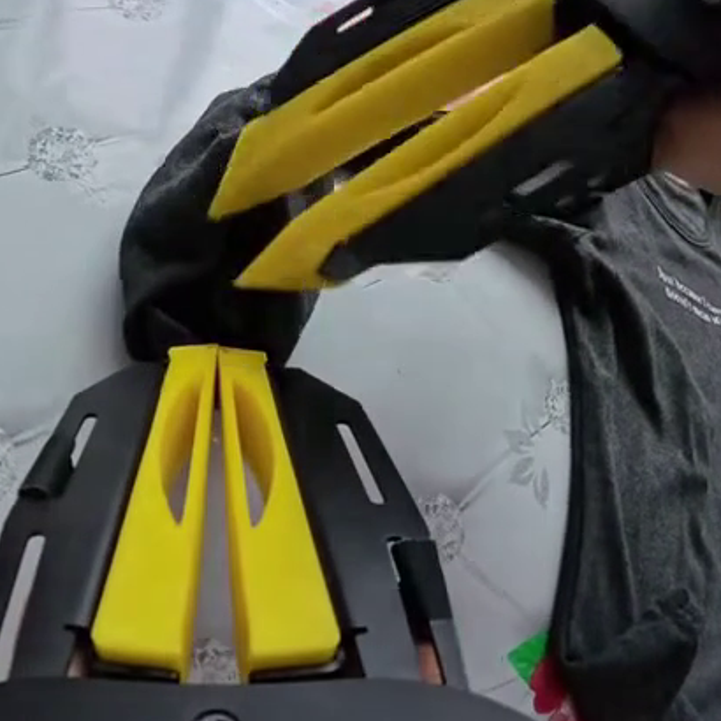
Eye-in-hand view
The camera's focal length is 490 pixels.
**Question:** Where along the depth axis is the spot at pixel [101, 519], counting from the camera? Roughly is fine.
**Answer:** Maybe 3 inches.

**Question:** Find the distance between the spot at pixel [422, 287] and the camera. Roughly is fine.
**Answer:** Close to 12 inches.

**Question:** please estimate depth for the spot at pixel [669, 373]
Roughly is fine.
**Answer:** That's 16 inches.

**Question:** Please tell me the depth of the spot at pixel [589, 340] as seen from the camera. Roughly is fine.
**Answer:** About 14 inches.

**Question:** Which is farther away in this picture, the spot at pixel [132, 145] or the spot at pixel [621, 408]?
**Answer:** the spot at pixel [621, 408]

**Question:** Give me the depth of the spot at pixel [101, 342]. Roughly is fine.
**Answer:** Somewhere near 8 inches.

**Question:** I'm wondering how far the spot at pixel [621, 408] is from the spot at pixel [101, 519]. Roughly is fine.
**Answer:** Just about 14 inches.

